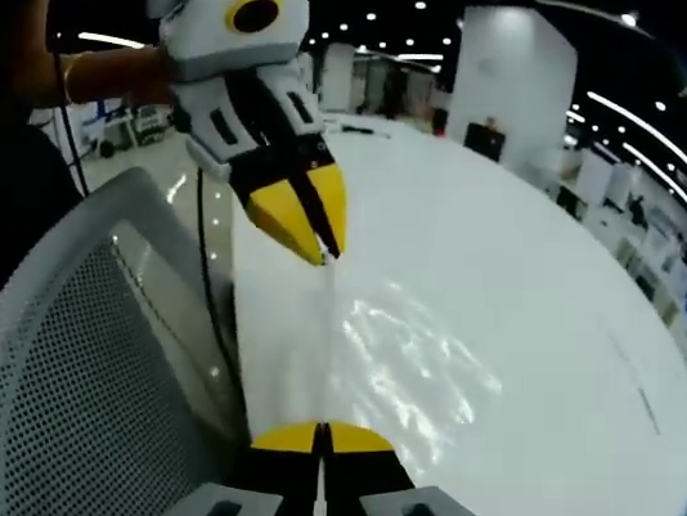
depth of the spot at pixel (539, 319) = 30.4 centimetres
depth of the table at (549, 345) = 26.8 centimetres
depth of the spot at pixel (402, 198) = 52.5 centimetres
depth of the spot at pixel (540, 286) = 37.0 centimetres
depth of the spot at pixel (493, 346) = 25.8 centimetres
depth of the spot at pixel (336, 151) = 75.8 centimetres
